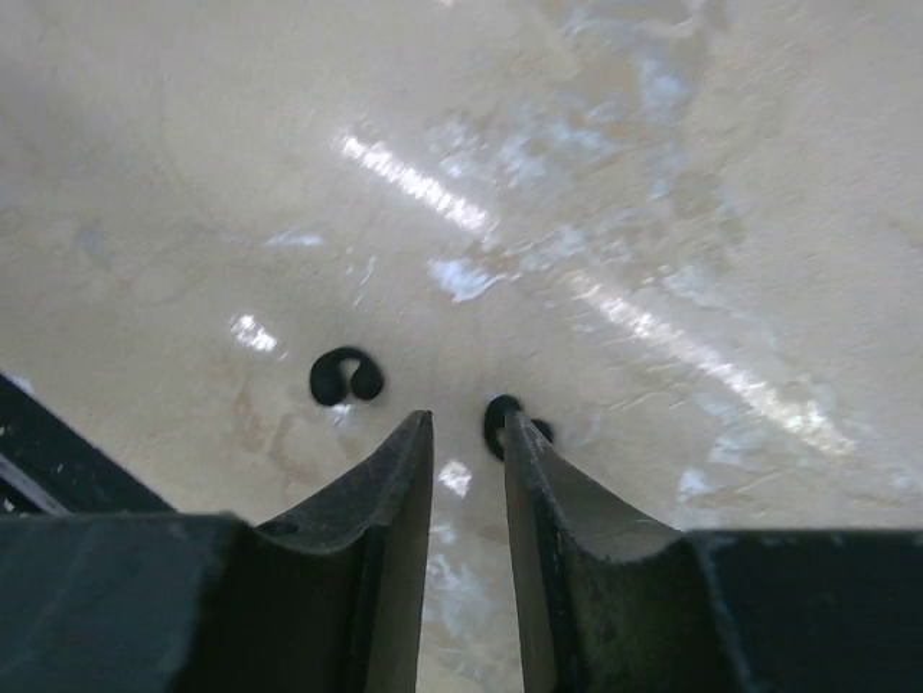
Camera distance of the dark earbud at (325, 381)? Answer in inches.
Depth: 8.3 in.
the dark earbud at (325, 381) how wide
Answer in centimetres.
Probably around 1.8 cm.
